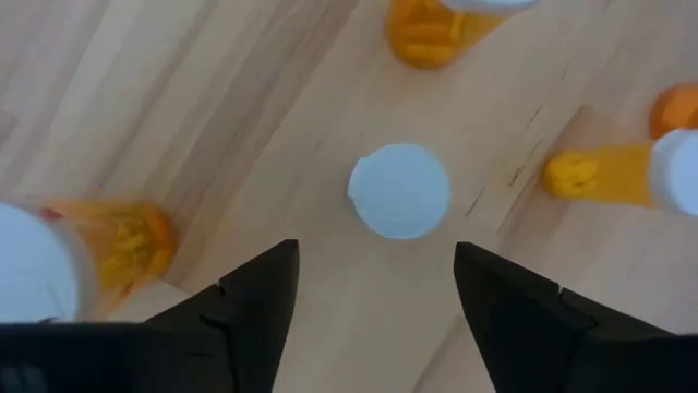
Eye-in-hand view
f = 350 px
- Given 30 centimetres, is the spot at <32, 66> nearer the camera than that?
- Yes.
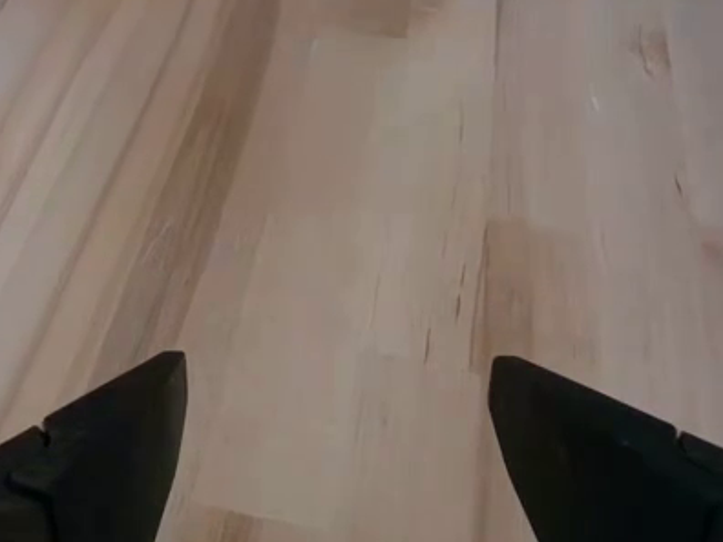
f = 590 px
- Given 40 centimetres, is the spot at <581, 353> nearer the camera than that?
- Yes.
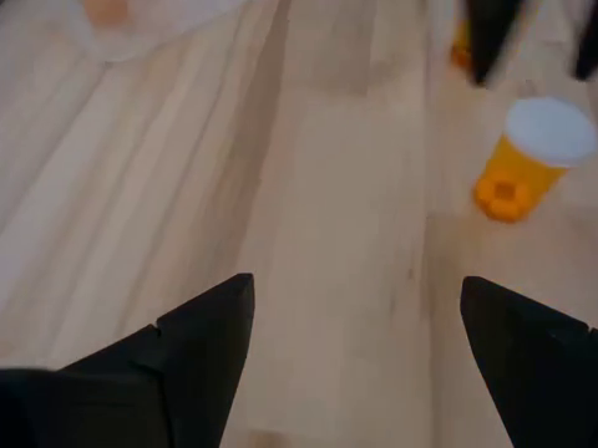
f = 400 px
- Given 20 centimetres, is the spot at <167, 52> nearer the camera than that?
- No.
